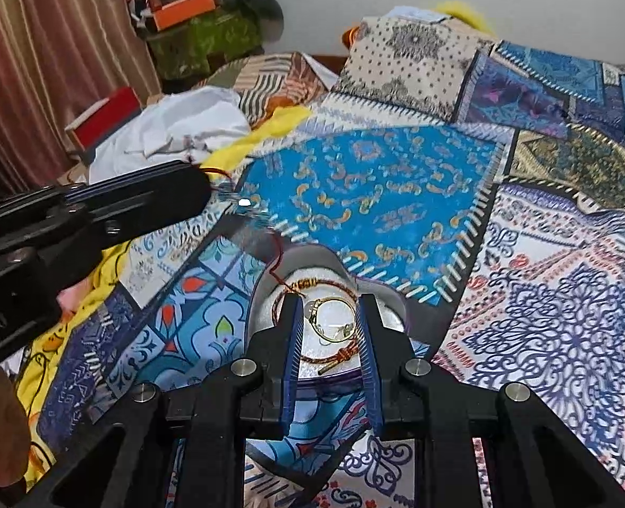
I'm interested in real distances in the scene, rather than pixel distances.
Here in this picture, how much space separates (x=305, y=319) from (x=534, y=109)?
1.795ft

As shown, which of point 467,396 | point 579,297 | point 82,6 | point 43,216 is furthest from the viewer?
point 82,6

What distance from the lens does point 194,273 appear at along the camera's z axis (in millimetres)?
256

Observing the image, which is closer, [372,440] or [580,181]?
[372,440]

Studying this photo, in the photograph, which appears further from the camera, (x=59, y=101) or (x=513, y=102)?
(x=59, y=101)

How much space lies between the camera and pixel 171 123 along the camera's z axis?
2.428 feet

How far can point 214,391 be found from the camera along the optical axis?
0.071 meters

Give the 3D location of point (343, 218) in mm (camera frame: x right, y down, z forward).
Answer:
(26, -30, 278)

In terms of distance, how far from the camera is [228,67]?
3.305 feet

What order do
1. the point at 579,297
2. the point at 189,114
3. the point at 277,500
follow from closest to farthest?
the point at 277,500 → the point at 579,297 → the point at 189,114

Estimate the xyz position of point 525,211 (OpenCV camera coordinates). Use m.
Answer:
(0.183, -0.033, 0.238)

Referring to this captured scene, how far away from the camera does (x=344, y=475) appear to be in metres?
0.128

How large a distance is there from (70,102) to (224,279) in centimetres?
169.3

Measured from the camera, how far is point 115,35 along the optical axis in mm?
1184

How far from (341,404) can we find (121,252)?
50.7 centimetres

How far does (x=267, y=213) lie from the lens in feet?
0.902

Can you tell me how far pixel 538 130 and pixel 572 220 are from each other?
193 millimetres

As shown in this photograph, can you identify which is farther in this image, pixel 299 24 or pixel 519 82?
pixel 299 24

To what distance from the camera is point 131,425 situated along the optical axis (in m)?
0.057

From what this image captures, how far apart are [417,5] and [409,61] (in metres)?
0.949

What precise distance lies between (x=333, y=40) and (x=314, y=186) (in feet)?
4.768

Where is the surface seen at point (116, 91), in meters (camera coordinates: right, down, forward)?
(-0.739, -0.583, 0.951)

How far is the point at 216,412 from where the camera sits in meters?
0.065
